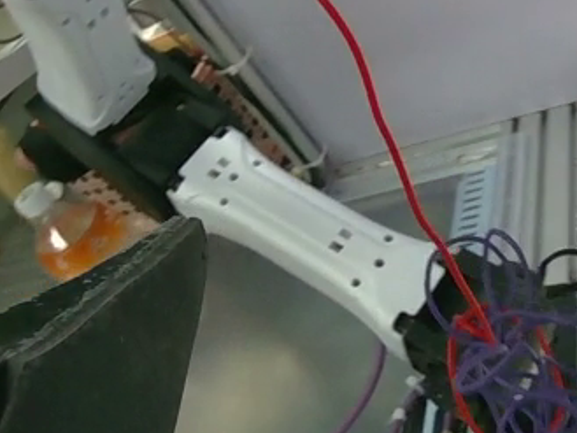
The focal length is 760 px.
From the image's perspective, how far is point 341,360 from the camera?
66.2 cm

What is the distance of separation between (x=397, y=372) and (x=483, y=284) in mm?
199

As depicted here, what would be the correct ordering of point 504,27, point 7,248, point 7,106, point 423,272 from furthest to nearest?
point 7,248, point 7,106, point 504,27, point 423,272

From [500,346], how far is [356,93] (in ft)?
1.30

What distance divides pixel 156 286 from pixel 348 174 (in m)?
0.71

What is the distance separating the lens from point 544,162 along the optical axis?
26.12 inches

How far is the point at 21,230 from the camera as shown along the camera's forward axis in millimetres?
3184

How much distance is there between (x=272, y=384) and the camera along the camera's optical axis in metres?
0.69

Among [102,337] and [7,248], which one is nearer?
[102,337]

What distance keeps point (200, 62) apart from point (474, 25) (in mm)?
260

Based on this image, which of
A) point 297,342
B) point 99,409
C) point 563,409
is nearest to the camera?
point 99,409

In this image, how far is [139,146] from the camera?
1.733ft

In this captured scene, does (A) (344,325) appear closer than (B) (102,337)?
No

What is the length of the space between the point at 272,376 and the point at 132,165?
0.871 ft

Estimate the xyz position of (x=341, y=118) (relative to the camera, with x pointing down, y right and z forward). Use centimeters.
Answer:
(-10.3, 5.7, 79.1)

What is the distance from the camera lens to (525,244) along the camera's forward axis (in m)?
0.62

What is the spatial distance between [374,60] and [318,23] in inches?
2.60

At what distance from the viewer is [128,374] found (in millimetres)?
113

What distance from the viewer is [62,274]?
2.434 feet

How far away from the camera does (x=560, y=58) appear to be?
25.96 inches

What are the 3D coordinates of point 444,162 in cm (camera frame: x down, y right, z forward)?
(-5.4, 15.7, 74.4)

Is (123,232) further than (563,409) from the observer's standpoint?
Yes

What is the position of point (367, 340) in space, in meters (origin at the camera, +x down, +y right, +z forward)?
(0.105, 0.070, 0.657)
